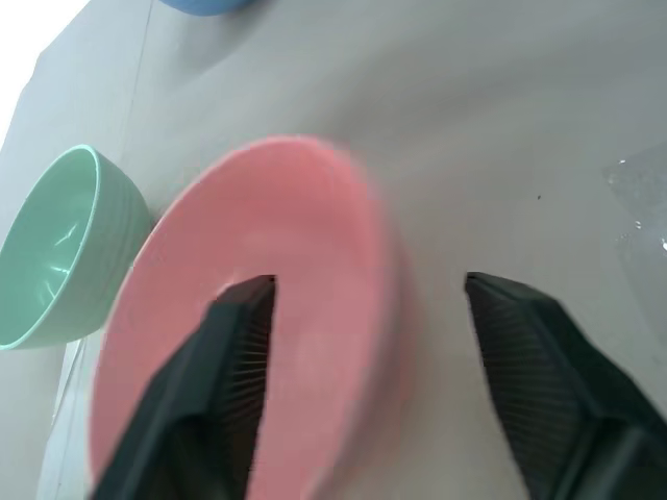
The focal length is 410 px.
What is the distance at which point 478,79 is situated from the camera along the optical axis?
6.67 inches

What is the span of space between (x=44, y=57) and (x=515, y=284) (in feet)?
2.94

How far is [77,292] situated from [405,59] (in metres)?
0.22

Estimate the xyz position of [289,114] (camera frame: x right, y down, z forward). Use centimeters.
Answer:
(-2.6, -8.2, 24.4)

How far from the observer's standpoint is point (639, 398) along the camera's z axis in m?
0.06

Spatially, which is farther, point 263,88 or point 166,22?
point 166,22

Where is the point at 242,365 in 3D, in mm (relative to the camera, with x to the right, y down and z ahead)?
(-15, 19, 69)

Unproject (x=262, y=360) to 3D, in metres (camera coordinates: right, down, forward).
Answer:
(-0.014, 0.022, 0.082)

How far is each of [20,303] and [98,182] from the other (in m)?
0.12

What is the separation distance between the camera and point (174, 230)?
0.20 metres

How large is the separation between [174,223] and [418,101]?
0.417 feet

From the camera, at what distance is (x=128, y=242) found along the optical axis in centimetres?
26.2

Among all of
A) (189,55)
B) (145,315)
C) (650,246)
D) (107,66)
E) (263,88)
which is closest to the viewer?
(650,246)

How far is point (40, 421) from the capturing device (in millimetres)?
321

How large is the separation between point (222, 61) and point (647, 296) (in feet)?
1.02

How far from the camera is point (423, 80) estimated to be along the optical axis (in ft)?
0.61

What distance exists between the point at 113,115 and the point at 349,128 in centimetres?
34.3

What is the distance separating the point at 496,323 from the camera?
0.09 m

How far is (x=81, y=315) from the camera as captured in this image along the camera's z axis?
0.25 metres

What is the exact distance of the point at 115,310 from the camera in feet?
0.63

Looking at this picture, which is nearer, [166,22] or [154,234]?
[154,234]

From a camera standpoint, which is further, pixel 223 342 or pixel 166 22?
pixel 166 22

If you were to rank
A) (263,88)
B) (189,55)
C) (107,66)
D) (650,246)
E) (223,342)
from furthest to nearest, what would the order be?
(107,66)
(189,55)
(263,88)
(650,246)
(223,342)
